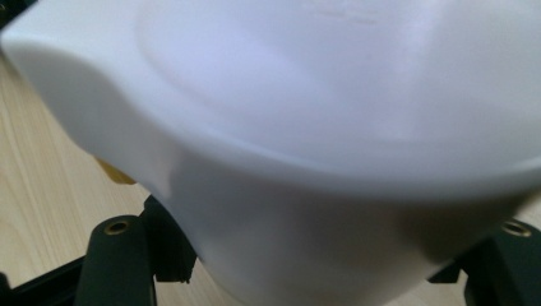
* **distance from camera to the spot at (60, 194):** 13 cm
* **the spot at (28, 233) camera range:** 12 cm
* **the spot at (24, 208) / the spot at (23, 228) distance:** 1 cm
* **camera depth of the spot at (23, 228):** 12 cm
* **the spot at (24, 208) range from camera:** 13 cm
